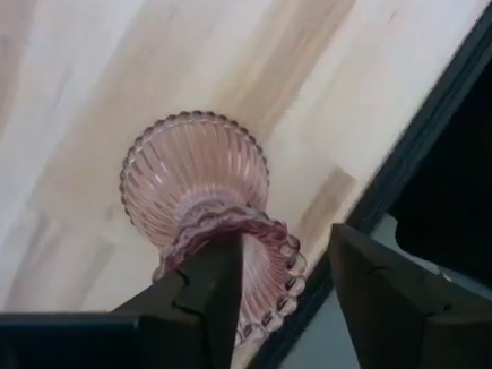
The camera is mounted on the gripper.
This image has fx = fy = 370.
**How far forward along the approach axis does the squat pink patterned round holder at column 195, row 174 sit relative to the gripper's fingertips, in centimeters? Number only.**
4.9

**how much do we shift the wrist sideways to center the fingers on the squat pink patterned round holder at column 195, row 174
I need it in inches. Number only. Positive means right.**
-1.4

